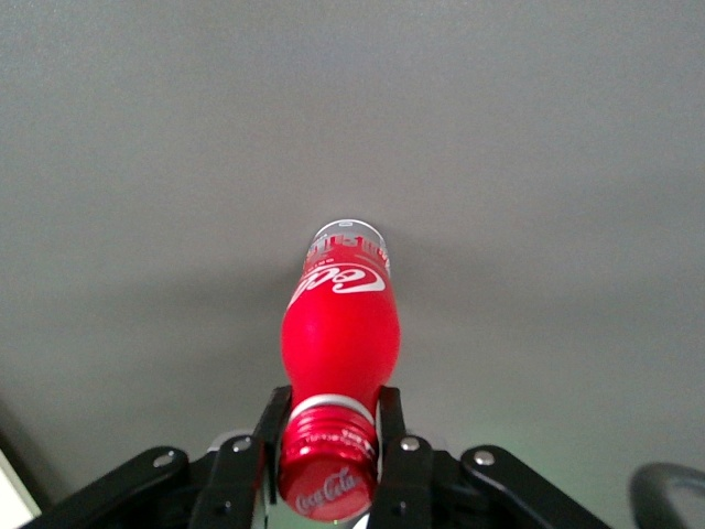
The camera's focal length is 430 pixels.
At what distance from the camera does the spot at pixel (670, 67) appear? -> About 251 mm
Guess how far the spot at pixel (57, 262) is from the lens. -> About 279 mm
How far away does the spot at pixel (128, 63) sit from the point where this was shot? -> About 238 mm
What's the range from the camera to the spot at pixel (507, 478)? -> About 92 mm
Which of the spot at pixel (539, 109) or the spot at pixel (690, 385) is the shorter distance from the camera? -> The spot at pixel (539, 109)
Range to the spot at pixel (110, 172)? -> About 260 mm
